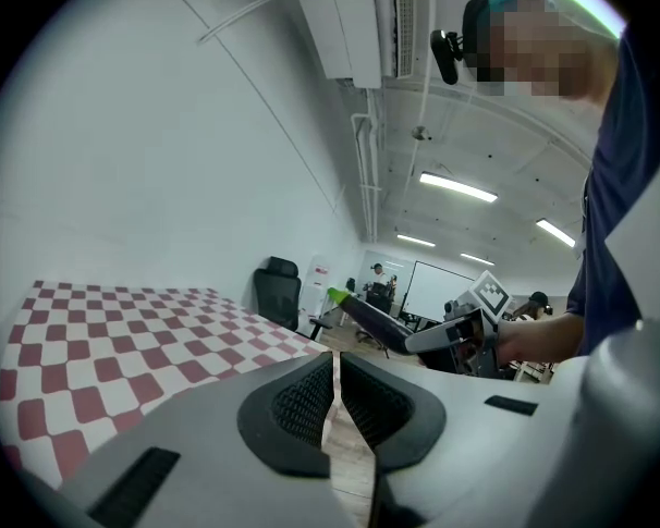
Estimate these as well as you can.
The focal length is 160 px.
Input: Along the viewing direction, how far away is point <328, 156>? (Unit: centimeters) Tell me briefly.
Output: Looks like 198.6 centimeters.
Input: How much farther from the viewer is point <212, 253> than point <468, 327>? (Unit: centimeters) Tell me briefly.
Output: About 76.6 centimeters.
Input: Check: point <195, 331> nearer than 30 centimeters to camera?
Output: no
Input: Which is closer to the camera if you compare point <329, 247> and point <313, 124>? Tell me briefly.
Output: Pretty sure it's point <313, 124>.
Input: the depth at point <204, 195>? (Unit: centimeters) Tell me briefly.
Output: It's 78.5 centimeters away.
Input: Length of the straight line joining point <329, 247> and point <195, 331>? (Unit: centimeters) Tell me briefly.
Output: Close to 258.7 centimeters.
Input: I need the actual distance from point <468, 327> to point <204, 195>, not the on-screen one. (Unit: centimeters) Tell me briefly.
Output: Roughly 120.8 centimeters in a straight line.
